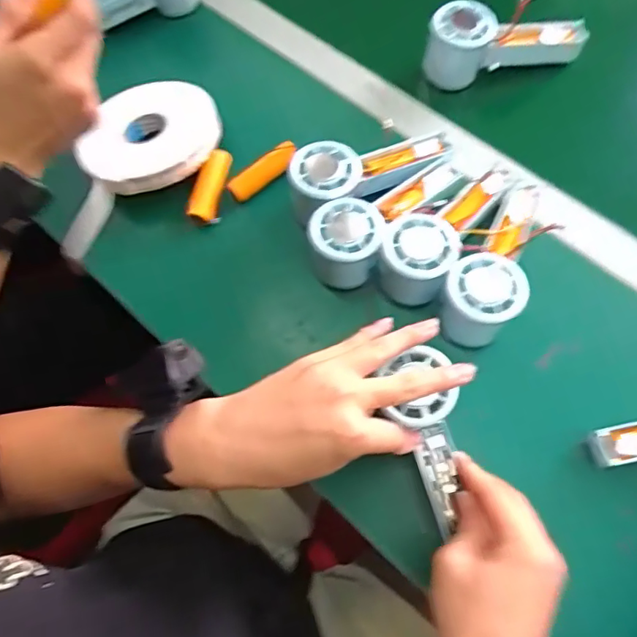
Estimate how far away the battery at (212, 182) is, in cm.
49.1
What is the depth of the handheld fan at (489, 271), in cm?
42.7
